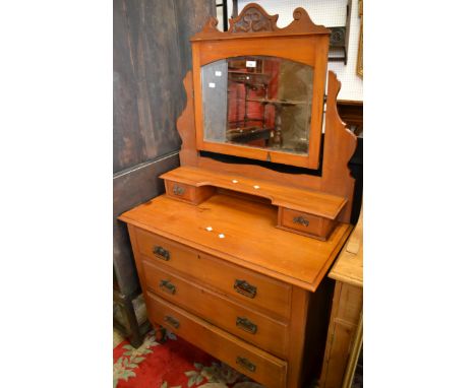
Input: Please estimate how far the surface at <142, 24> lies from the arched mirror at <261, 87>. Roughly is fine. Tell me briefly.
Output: The distance from the surface at <142, 24> to the arched mirror at <261, 87> is 64 cm.
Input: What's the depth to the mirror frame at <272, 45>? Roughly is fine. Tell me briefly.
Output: The mirror frame at <272, 45> is at a depth of 168 cm.
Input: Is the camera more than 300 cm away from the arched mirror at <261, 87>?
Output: no
